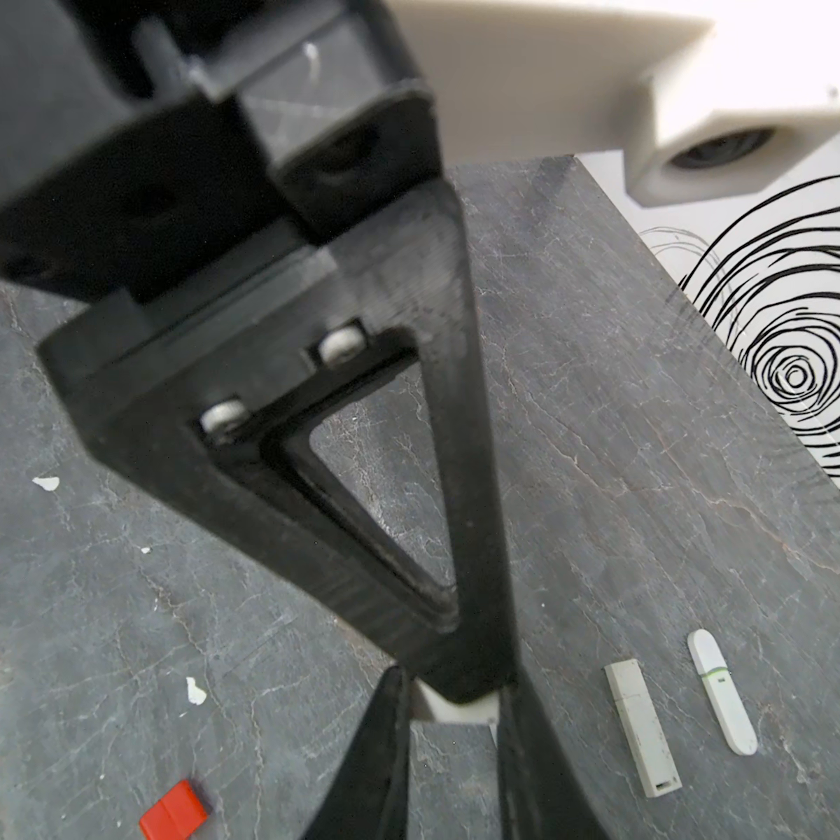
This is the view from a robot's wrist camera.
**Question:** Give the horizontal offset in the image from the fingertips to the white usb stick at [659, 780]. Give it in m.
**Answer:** Should be 0.101 m to the right.

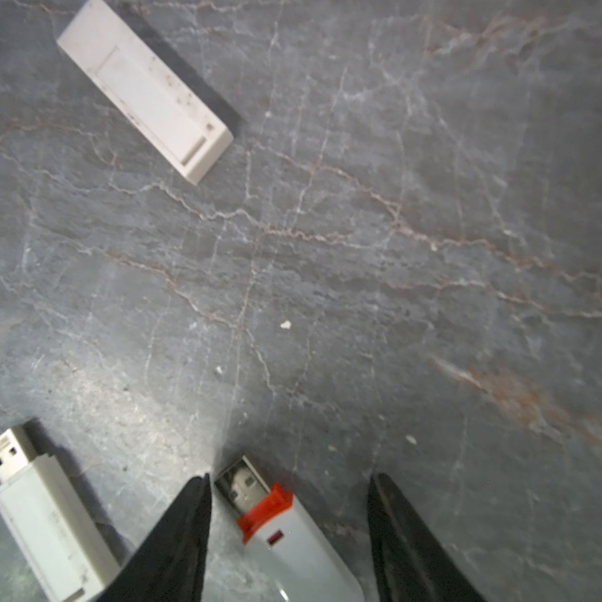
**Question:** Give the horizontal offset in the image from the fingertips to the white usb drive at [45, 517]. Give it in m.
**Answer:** Should be 0.073 m to the left.

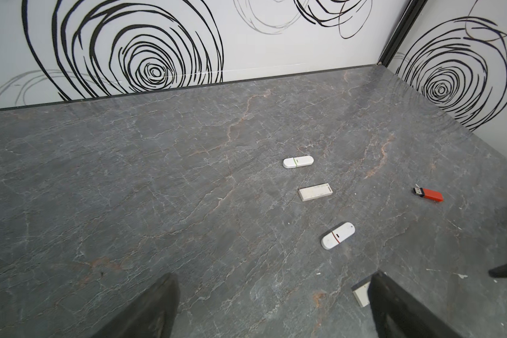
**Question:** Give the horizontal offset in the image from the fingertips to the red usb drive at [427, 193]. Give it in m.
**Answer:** Should be 0.288 m to the right.

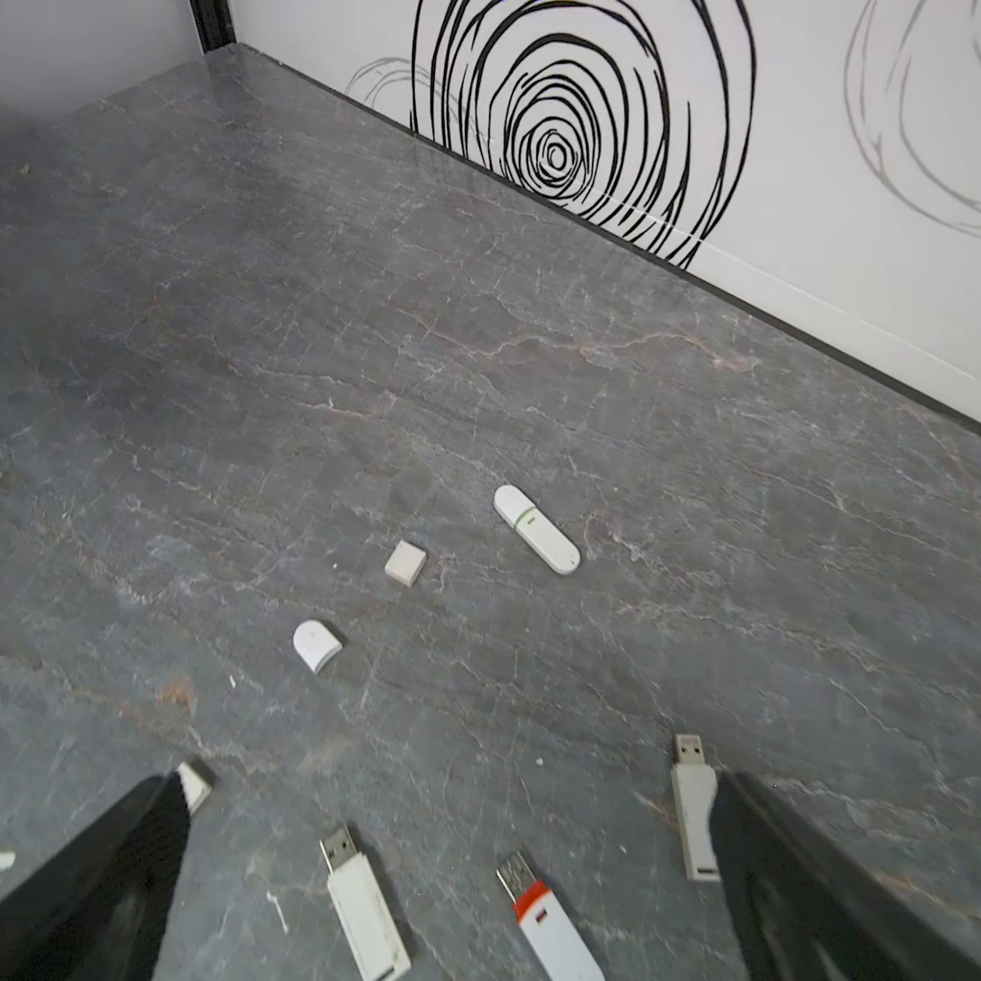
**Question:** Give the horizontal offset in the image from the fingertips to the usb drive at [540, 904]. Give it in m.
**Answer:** Should be 0.035 m to the right.

